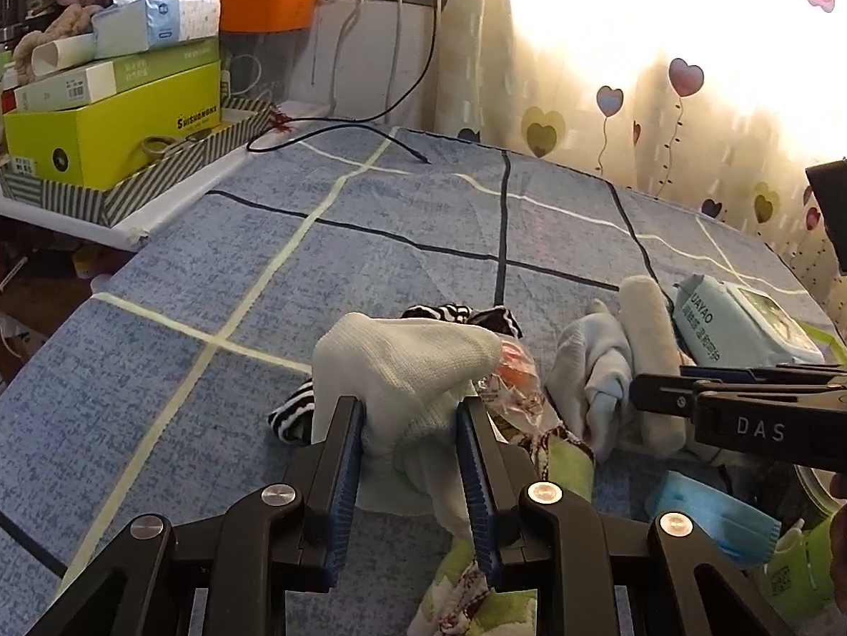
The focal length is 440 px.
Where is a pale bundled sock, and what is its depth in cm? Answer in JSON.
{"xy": [409, 372], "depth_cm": 11.6}
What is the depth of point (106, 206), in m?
0.31
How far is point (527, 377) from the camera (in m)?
0.18
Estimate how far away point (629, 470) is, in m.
0.21
